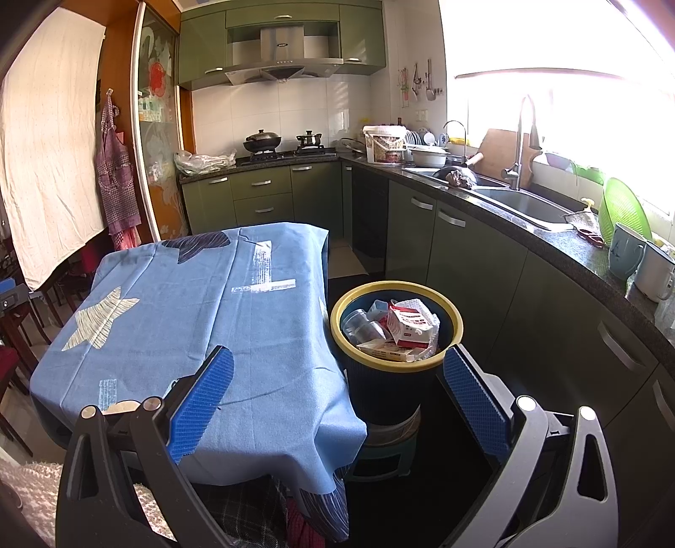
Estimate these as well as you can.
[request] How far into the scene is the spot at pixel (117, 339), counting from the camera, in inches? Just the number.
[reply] 12.9
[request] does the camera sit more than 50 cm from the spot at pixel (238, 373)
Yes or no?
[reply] No.
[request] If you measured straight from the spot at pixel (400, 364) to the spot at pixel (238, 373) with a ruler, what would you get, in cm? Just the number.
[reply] 21.8
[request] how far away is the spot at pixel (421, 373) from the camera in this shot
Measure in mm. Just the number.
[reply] 377
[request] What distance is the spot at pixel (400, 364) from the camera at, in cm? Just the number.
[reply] 34.6
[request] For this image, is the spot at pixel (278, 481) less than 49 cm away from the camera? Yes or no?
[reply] Yes.
